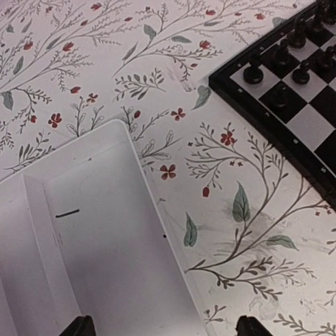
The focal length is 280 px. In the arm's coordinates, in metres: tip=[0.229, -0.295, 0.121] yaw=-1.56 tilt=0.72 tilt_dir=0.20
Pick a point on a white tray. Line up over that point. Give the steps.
White tray: at (29, 244)
Spot straight below the gripper: (190, 295)
Offset right in the image ≈ -0.150 m
Offset up in the image ≈ 0.039 m
Image right, in the arm's axes = (cos(yaw), sin(yaw)) = (cos(-1.56), sin(-1.56)) = (0.011, -1.000)
Image up, in the arm's axes = (-sin(yaw), cos(yaw)) = (1.000, 0.011)
Move = offset right × image right + offset up × image up = -0.150 × (0.011, -1.000) + 0.039 × (1.000, 0.011) = (0.037, 0.150) m
Goal = tip + move = (0.229, -0.295) + (0.037, 0.150) = (0.266, -0.145) m
Distance to move = √(0.037² + 0.150²) = 0.154 m
Already lined up (within 0.02 m)? 0.154 ≥ 0.02, so no
